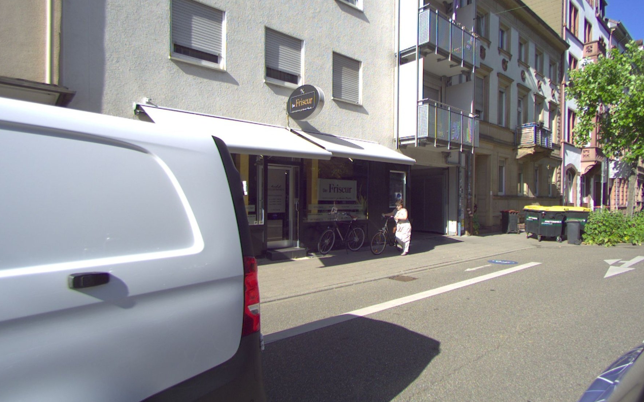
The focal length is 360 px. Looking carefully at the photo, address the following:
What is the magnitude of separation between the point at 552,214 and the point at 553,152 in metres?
6.64

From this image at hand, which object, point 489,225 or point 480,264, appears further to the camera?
point 489,225

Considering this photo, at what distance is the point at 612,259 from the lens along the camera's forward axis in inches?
378

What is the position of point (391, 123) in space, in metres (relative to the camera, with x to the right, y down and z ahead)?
(2.29, -2.47, 11.93)

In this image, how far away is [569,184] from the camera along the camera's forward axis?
23644 millimetres

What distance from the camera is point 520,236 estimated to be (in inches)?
588

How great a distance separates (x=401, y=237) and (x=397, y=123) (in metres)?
3.79

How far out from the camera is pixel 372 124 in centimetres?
1134

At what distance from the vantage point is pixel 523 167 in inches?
762

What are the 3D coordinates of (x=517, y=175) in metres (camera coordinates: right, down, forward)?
(9.95, -1.24, 18.39)

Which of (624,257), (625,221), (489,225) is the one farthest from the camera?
(489,225)

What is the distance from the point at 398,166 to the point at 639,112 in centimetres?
1054

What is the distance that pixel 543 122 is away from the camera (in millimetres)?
17851

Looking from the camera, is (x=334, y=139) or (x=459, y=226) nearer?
(x=334, y=139)

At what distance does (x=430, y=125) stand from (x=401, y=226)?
3.21 meters

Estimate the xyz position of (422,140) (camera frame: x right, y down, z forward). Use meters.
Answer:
(3.23, -1.86, 11.61)

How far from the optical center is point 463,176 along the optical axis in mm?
15030

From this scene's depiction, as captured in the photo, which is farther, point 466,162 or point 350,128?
point 466,162

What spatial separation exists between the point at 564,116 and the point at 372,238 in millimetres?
20106

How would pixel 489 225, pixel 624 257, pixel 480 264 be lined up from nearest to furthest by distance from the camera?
pixel 480 264
pixel 624 257
pixel 489 225

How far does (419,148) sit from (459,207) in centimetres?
345

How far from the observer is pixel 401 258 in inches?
376

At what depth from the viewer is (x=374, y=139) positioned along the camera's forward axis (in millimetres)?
11264
